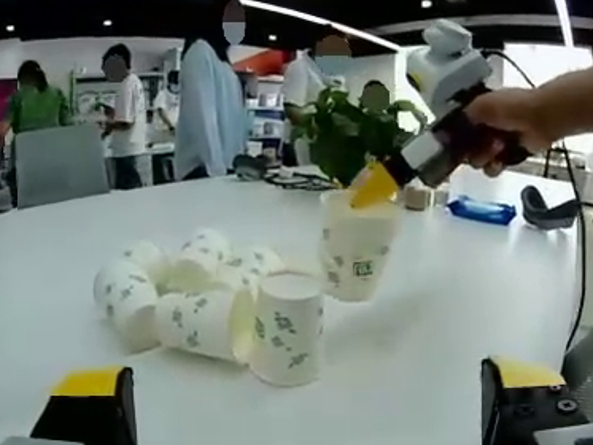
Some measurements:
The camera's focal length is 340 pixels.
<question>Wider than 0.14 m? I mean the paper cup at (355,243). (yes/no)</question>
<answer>No.</answer>
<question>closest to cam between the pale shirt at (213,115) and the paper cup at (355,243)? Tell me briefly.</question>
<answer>I'd say the paper cup.</answer>
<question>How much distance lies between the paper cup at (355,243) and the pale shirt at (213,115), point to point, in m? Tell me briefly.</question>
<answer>The distance is about 1.293 m.</answer>
